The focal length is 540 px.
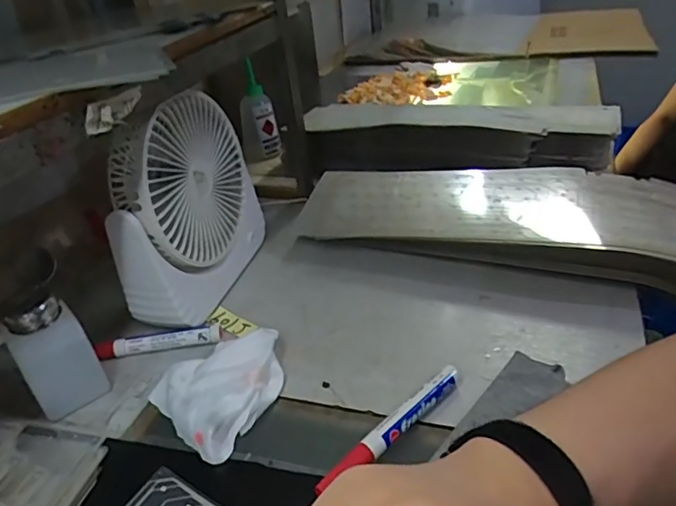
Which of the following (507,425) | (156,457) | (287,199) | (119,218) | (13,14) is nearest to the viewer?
(507,425)

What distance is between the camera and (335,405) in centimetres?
42.3

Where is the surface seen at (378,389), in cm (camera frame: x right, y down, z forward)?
(3.3, 11.0, 43.4)

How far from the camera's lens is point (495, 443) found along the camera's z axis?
0.839 feet

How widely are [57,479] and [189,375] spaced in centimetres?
11.9

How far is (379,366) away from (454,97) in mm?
956

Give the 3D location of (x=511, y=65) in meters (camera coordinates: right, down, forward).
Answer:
(0.430, -0.465, 1.335)

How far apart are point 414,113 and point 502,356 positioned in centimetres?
44.0

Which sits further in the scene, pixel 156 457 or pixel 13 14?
pixel 13 14

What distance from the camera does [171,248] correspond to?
47.7cm

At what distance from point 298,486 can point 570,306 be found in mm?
289

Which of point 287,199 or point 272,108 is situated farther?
point 272,108

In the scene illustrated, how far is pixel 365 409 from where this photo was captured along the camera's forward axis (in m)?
0.417

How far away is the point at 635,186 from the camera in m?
0.548

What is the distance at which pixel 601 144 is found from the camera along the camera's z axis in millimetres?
659

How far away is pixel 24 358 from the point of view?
16.25 inches

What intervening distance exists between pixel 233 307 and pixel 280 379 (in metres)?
0.130

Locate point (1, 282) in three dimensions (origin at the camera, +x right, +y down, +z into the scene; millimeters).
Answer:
(-385, 33, 616)

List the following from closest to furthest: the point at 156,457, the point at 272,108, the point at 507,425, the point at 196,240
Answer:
1. the point at 507,425
2. the point at 156,457
3. the point at 196,240
4. the point at 272,108

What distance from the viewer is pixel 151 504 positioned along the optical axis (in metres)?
0.320

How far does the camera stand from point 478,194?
575mm

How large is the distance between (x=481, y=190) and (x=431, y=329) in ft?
0.591

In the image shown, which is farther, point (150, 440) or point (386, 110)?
point (386, 110)
